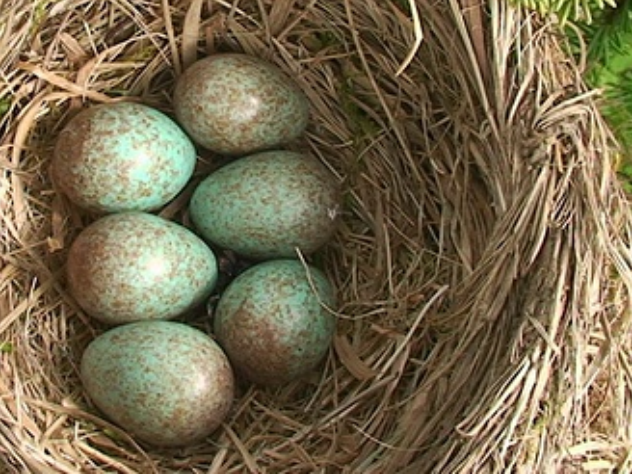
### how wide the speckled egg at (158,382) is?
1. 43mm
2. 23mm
2. 23mm

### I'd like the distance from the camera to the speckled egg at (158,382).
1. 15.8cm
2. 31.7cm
2. 31.7cm

